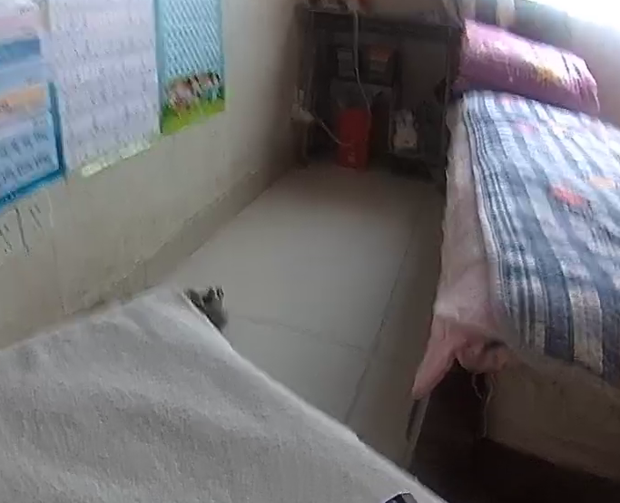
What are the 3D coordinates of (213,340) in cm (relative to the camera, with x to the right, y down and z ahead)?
(-8.1, 7.5, 46.1)

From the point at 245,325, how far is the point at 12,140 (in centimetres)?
70.2

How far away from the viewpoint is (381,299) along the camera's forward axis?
4.921 feet

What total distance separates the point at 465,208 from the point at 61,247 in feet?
2.536

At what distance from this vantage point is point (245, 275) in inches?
61.13

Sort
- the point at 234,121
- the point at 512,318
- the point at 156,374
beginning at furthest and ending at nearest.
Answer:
the point at 234,121 > the point at 512,318 > the point at 156,374

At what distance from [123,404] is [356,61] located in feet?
8.017

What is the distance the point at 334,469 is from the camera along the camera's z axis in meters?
0.339

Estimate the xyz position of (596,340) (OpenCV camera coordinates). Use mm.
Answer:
(261, 64, 448)

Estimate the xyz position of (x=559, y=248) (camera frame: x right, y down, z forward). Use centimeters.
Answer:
(28.8, -1.4, 59.3)

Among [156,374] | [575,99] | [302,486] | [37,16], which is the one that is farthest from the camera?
[575,99]

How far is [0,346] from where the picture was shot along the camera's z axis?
90.3 centimetres

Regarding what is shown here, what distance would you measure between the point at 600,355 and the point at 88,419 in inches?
16.76

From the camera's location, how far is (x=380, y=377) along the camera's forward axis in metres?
1.185

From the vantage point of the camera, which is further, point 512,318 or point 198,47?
point 198,47

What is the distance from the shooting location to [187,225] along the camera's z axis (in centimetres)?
158.9

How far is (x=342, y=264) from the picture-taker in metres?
1.686

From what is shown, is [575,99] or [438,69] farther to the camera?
[438,69]

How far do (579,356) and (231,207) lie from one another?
1.557m

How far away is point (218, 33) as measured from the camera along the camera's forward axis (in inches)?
62.83

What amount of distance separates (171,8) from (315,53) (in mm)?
1306

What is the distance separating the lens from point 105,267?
1.219 meters

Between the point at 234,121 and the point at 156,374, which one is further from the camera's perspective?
the point at 234,121
